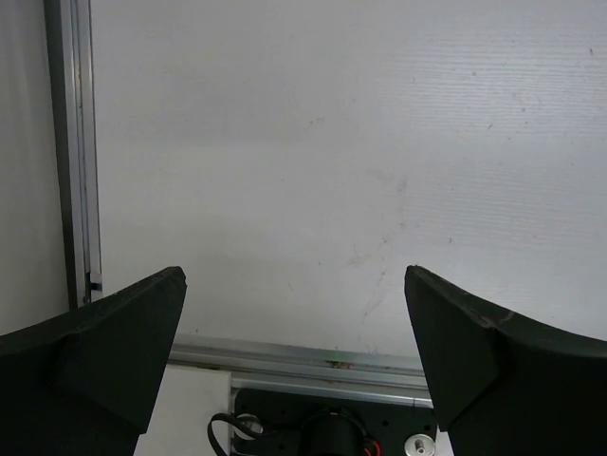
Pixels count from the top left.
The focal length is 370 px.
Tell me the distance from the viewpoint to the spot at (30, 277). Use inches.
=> 15 inches.
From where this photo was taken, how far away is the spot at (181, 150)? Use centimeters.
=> 34 centimeters.
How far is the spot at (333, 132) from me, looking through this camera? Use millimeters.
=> 320 millimeters.
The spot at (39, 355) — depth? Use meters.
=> 0.07 meters.
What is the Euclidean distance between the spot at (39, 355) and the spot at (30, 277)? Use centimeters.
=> 40 centimeters.
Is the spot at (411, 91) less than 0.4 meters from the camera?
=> Yes.
